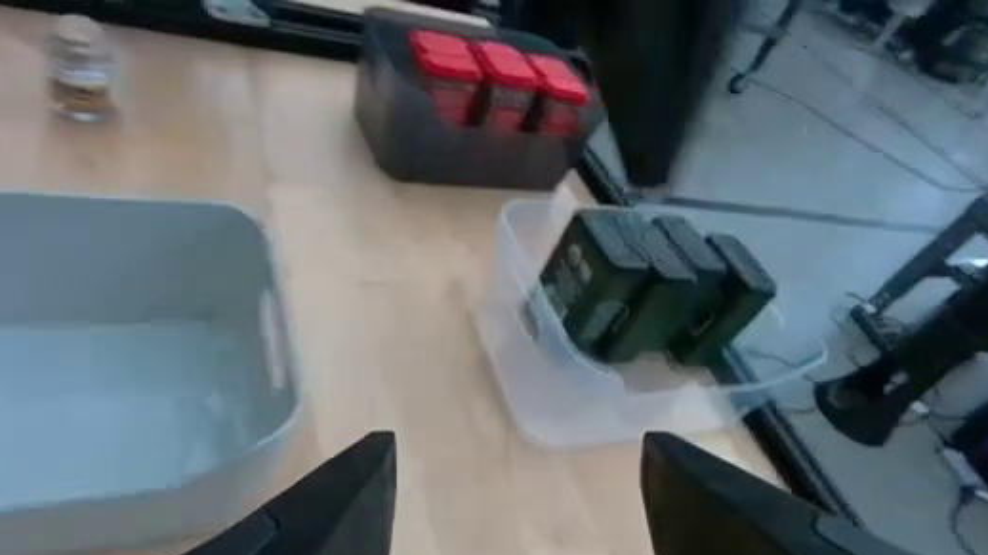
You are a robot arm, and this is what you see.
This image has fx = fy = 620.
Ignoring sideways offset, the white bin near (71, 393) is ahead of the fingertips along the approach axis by 17.1 cm.
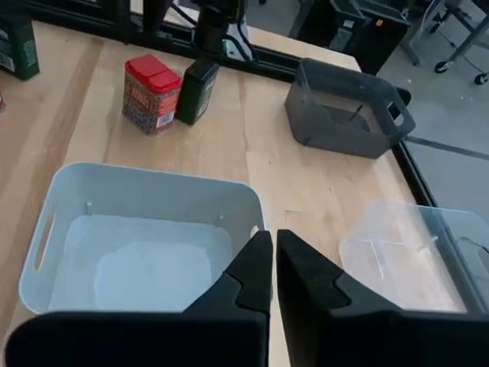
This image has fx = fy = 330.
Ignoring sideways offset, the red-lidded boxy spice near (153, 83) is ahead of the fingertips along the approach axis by 31.9 cm.
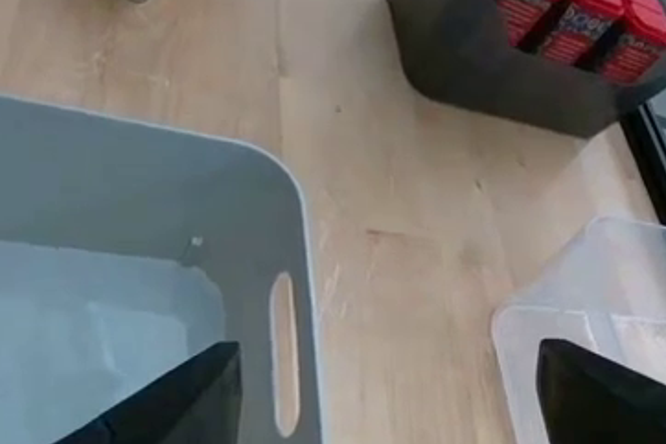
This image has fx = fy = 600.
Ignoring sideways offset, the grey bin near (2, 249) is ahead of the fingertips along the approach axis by 12.9 cm.
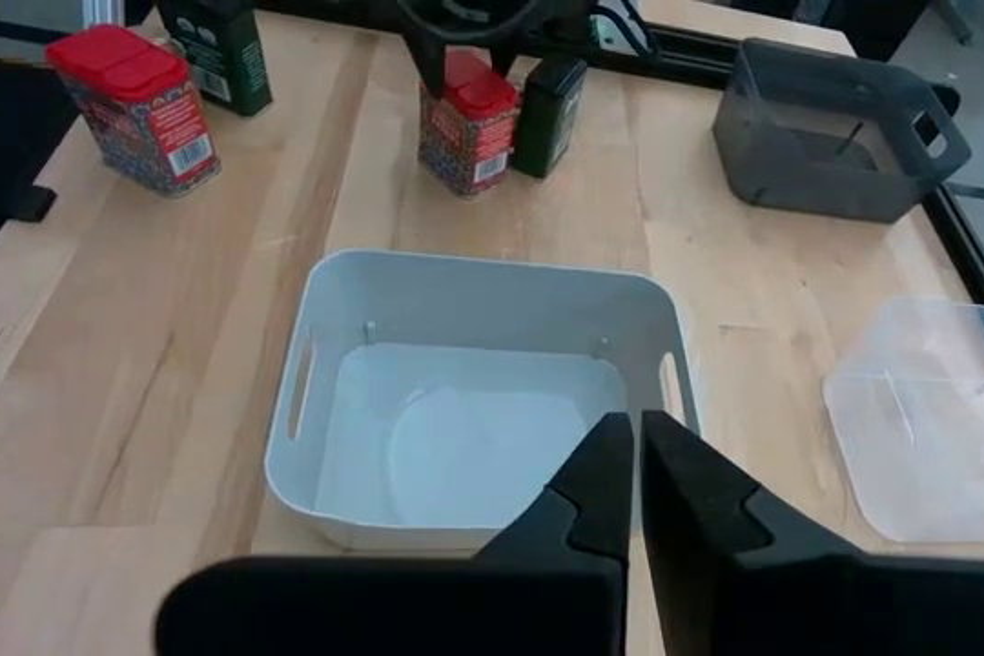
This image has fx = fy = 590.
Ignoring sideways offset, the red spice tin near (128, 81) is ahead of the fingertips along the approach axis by 26.8 cm.
